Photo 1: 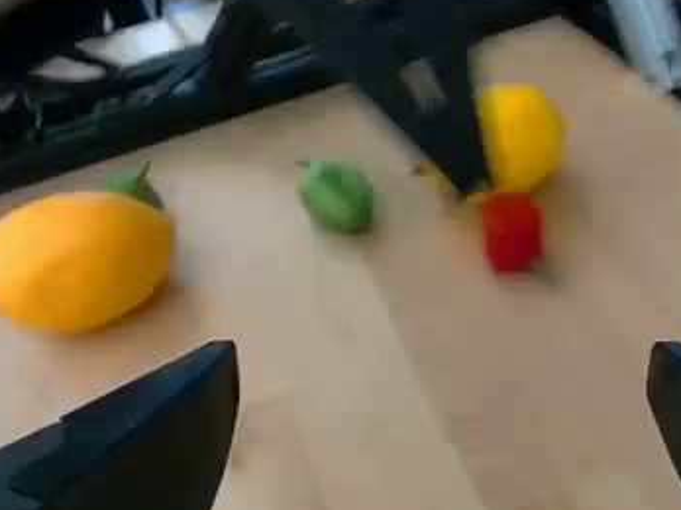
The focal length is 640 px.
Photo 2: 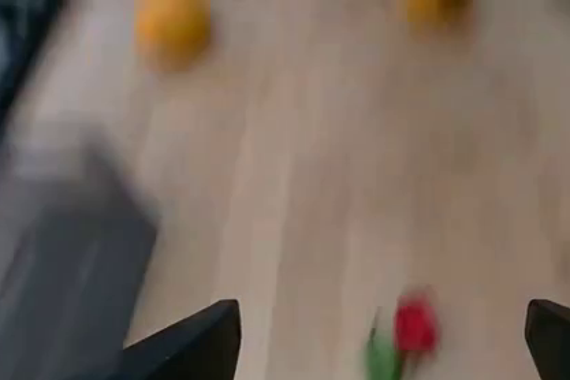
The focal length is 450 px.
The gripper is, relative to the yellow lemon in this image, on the right.
